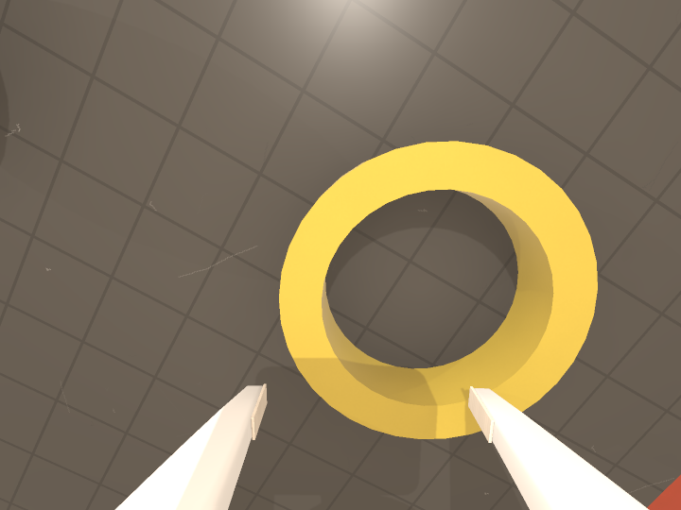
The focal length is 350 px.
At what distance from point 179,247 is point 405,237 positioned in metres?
0.088

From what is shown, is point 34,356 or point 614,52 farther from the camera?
point 34,356

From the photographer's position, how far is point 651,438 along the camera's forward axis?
155mm

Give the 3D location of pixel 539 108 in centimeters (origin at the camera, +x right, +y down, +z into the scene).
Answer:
(7.0, -5.2, 12.3)

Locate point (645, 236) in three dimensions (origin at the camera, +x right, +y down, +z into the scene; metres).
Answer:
(0.116, -0.007, 0.133)

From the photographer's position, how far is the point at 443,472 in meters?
0.160

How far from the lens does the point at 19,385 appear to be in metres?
0.153

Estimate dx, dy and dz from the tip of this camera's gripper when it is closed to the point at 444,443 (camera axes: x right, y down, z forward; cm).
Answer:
(3.7, 3.6, 3.6)

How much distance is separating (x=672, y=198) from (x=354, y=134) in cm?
12.0

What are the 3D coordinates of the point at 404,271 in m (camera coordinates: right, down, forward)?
(0.025, 0.007, 0.138)

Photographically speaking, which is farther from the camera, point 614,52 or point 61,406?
point 61,406

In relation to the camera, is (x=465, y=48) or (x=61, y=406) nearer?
(x=465, y=48)

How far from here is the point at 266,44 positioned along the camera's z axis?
11.9cm

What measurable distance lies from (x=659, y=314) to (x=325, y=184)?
0.143 meters

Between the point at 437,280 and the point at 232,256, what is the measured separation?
0.267 ft

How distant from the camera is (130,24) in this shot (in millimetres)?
119

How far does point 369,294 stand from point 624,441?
13.3 cm

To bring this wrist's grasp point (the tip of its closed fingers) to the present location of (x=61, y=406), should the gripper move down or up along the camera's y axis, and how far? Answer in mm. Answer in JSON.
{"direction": "down", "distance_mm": 19}

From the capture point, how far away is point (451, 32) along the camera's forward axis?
0.387 feet

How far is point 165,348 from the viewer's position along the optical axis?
147 millimetres

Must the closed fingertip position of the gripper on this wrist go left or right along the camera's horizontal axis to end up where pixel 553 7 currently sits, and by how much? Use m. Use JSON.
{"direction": "right", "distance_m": 0.061}

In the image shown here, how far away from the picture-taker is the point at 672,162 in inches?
4.99

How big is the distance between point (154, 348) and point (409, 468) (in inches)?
4.91

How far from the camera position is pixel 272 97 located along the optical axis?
0.123 metres

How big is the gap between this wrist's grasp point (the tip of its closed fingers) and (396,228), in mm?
61
